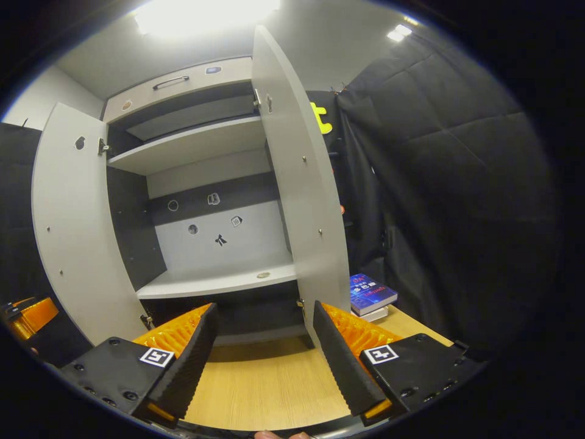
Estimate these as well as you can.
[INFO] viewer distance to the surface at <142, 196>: 559mm
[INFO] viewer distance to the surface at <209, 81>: 377mm
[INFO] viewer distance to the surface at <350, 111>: 1021mm
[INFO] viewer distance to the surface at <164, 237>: 642mm
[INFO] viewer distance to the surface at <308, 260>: 334mm
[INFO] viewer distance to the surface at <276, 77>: 213mm
